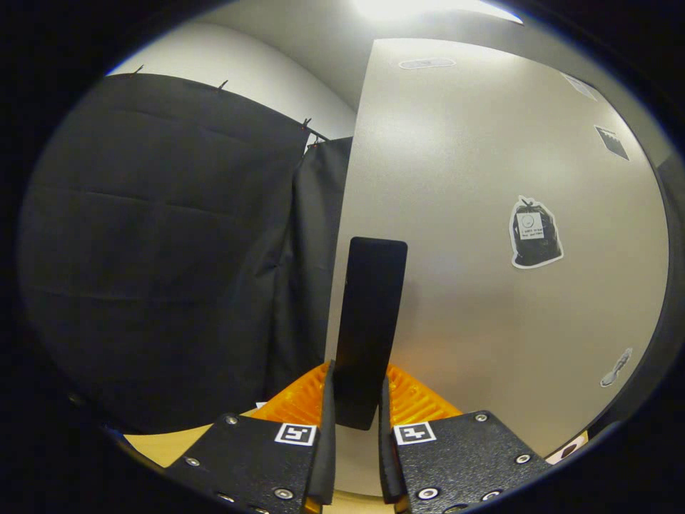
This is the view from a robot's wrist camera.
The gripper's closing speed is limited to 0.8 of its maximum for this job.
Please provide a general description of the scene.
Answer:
A two-jawed gripper with orange parts is positioned in front of a large pale panel that has a dark vertical strip near its left edge. Several stickers are attached to the panel. Dark fabric hangs on the left, and a bright light is visible overhead.
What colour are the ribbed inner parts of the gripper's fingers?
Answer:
Orange
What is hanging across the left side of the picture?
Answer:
A dark curtain
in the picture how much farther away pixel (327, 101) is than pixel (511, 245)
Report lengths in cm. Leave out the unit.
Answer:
135.6
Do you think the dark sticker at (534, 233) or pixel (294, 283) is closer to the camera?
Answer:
dark sticker at (534, 233)
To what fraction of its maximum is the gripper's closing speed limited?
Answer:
The closing speed is limited to 0.8 of its maximum.
